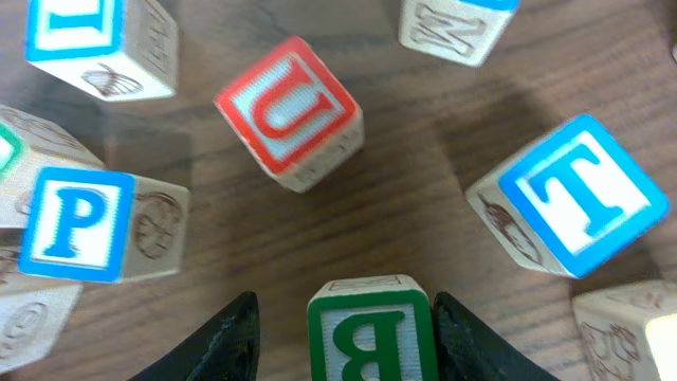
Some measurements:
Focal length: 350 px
[request] Along the gripper's pointing direction, how far is the fingertip plane from the pale wooden cube located at [102, 42]?
[reply] Around 3.7 centimeters
[request] For a straight-on approach to the pale wooden cube located at [102, 42], what lateral and vertical repositioning does the gripper need first?
[reply] Left 6.9 centimeters; up 6.7 centimeters
[request] For the TCP to reach the block located at [290, 110], what translation is needed in the TCP frame?
[reply] Left 1.3 centimeters; up 5.1 centimeters; forward 2.0 centimeters
